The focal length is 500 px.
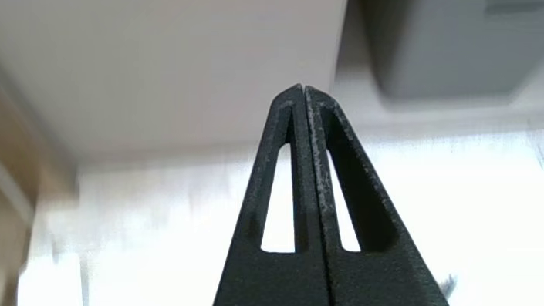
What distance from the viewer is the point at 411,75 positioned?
2.502 feet

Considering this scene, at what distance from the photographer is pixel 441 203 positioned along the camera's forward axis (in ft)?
2.729

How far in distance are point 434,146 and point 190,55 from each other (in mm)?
483

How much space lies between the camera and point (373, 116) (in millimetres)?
862

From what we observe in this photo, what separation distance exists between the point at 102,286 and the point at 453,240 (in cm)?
55.2

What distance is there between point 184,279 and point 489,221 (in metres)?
0.492

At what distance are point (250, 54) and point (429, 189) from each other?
41.1 cm

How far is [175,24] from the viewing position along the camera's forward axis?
551 mm

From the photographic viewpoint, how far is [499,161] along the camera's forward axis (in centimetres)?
86.7

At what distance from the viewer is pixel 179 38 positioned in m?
0.573

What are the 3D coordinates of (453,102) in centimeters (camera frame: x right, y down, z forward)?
(30.4, -8.7, 84.6)

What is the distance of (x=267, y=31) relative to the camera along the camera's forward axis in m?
0.576

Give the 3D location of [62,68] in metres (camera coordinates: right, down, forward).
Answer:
(-0.256, -0.104, 0.600)

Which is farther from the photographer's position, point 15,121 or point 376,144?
point 376,144

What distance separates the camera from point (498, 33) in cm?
67.6

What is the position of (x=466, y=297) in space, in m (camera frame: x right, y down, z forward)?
(0.196, 0.145, 0.519)

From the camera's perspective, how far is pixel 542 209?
828mm

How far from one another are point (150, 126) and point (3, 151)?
200 millimetres

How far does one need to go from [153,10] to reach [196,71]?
12.1cm

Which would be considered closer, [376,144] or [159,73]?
[159,73]
